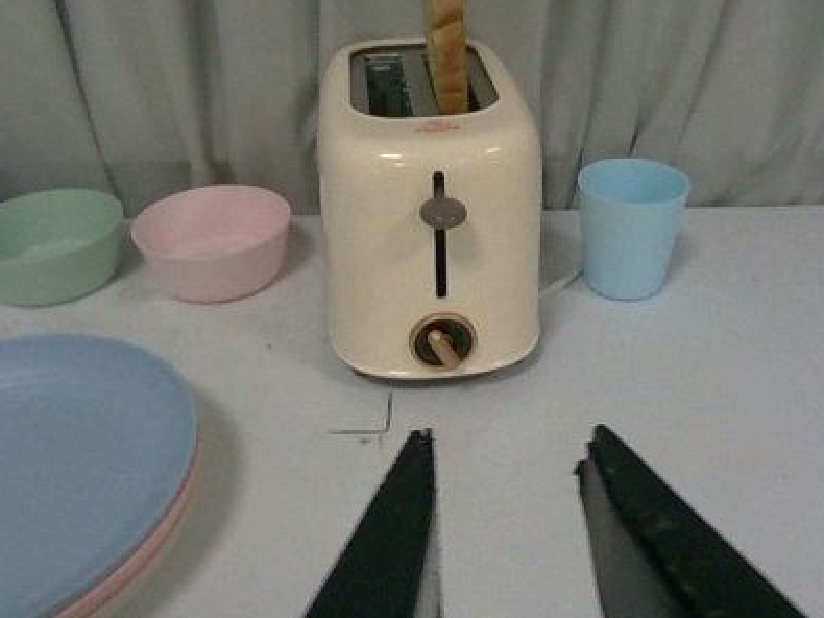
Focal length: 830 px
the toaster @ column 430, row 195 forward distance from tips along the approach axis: 0.328 meters
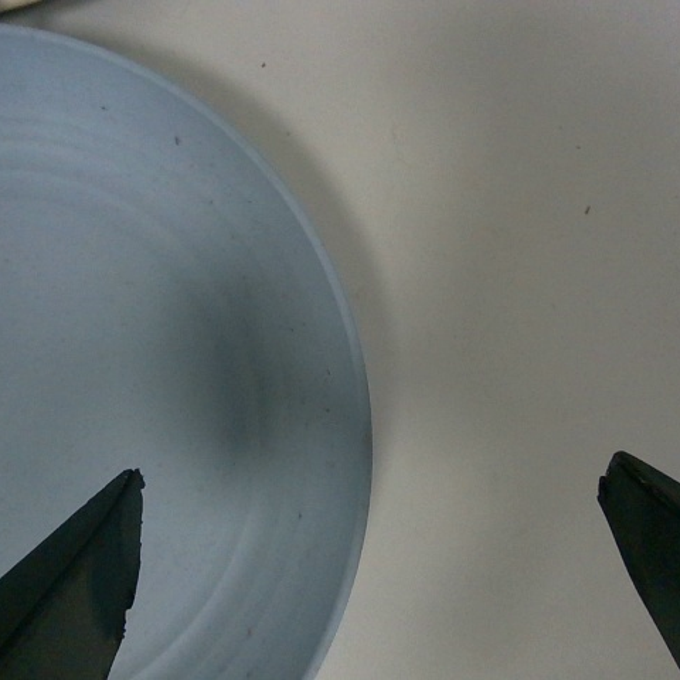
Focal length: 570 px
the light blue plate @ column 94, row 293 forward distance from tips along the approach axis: 0.078 meters
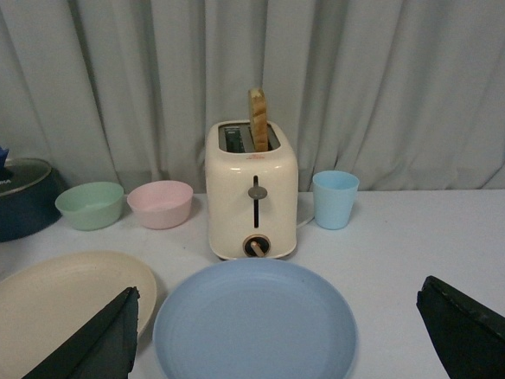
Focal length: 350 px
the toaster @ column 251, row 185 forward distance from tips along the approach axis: 0.330 meters
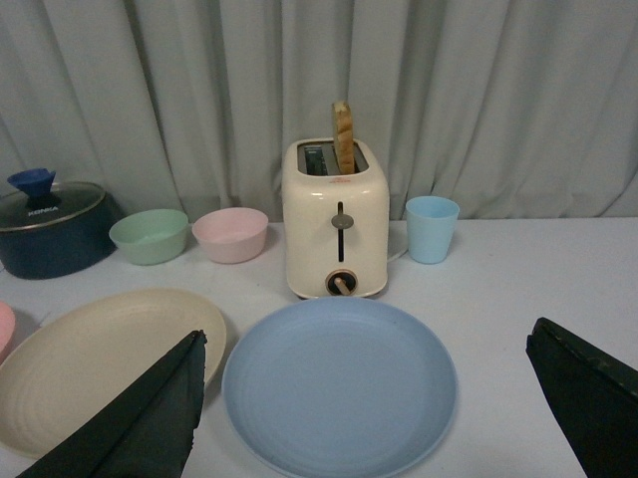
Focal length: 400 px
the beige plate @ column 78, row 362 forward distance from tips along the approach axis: 0.232 meters
